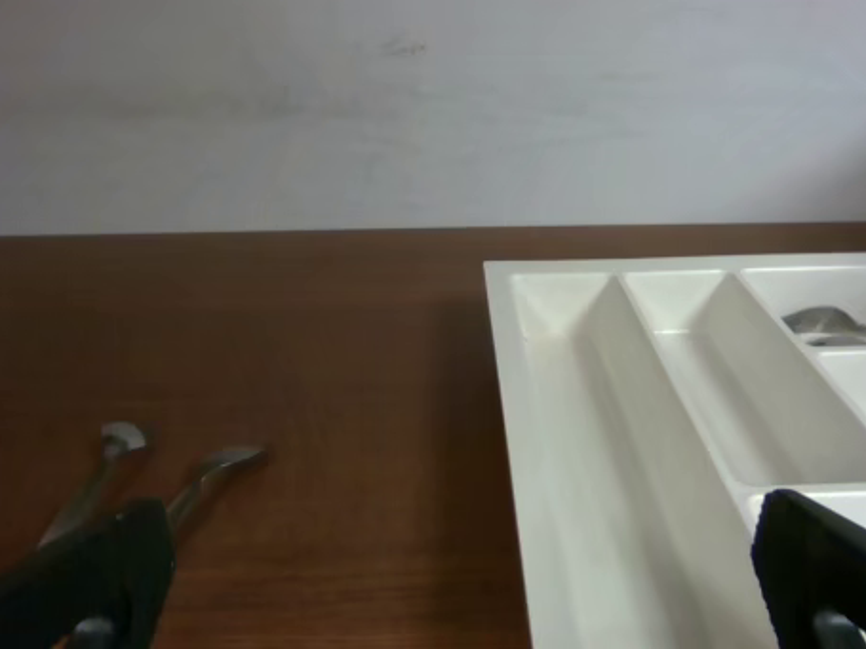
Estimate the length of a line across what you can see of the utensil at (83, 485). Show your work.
Real size: about 7.3 cm
Endpoints: (42, 537), (134, 424)
Size in the image = sqrt((134 - 42)^2 + (537 - 424)^2) = 146 px
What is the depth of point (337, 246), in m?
0.583
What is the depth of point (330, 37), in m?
0.538
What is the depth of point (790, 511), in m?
0.086
